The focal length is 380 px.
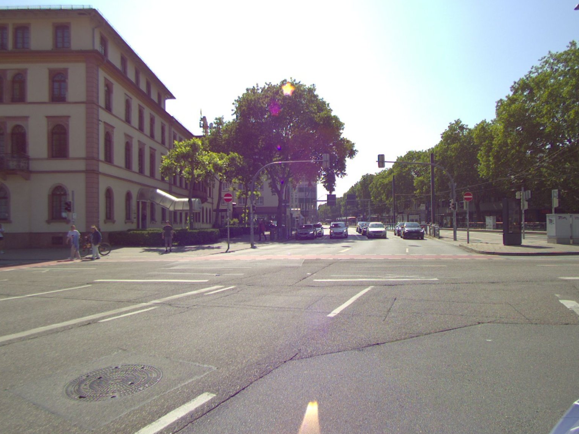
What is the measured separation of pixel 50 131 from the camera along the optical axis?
25.8 m

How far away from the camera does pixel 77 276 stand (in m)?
11.4

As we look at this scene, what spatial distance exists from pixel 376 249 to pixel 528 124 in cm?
3719

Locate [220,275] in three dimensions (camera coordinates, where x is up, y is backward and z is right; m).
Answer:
(-1.65, -10.98, -2.03)

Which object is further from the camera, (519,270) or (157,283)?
(519,270)

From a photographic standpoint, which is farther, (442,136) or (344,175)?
(442,136)

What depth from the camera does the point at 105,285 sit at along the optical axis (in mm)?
9514

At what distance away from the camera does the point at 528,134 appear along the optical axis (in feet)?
155

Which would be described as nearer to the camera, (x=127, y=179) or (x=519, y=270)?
(x=519, y=270)

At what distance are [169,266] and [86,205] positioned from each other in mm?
15090

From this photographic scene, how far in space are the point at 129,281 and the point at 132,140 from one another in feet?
83.9

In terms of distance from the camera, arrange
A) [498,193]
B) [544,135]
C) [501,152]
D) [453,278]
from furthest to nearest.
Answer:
[498,193] → [501,152] → [544,135] → [453,278]

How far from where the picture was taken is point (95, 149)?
26.1 m

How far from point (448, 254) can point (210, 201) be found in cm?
5063

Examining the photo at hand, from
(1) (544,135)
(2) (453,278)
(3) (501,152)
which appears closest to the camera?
(2) (453,278)

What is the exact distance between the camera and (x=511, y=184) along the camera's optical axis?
6155 centimetres

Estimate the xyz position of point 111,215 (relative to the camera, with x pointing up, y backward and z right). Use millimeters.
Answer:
(97, -28503, -13575)

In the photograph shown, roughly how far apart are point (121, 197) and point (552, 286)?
2934cm

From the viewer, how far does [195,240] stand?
27689 millimetres

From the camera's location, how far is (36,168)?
2570 cm

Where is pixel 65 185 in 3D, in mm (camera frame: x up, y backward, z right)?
(2069, -25694, -15422)

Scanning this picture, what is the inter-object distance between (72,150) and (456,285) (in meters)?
26.1

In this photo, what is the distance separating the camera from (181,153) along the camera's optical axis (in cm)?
2844
